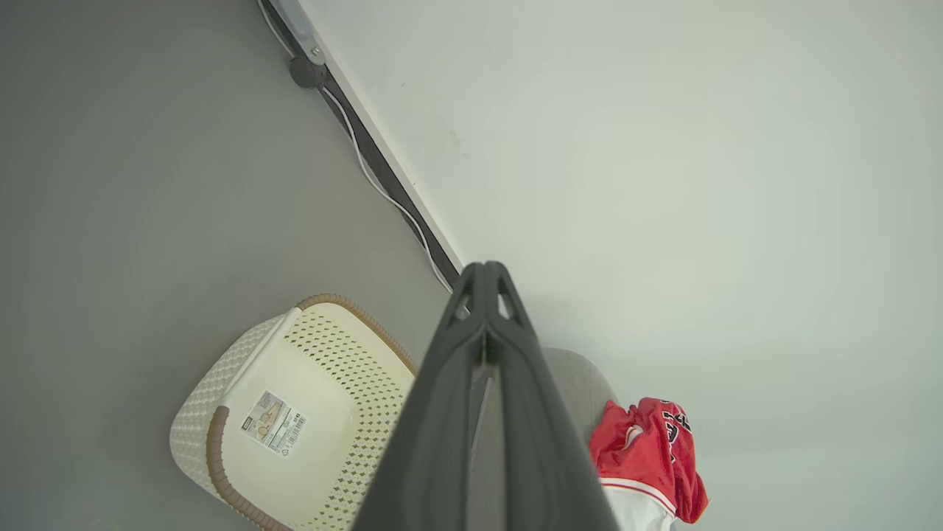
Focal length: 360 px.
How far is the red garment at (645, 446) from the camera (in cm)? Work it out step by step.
Physical size ≈ 16.0 cm
Edge pixels: (598, 425), (695, 469)
Size in pixels = √((695 - 598)² + (469 - 425)²) = 107 px
Distance = focal length × physical size / size in pixels = 360 × 16.0 / 107 = 53.8 cm
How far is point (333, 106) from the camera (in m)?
0.62
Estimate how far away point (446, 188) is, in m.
0.68
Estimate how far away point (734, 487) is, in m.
1.11
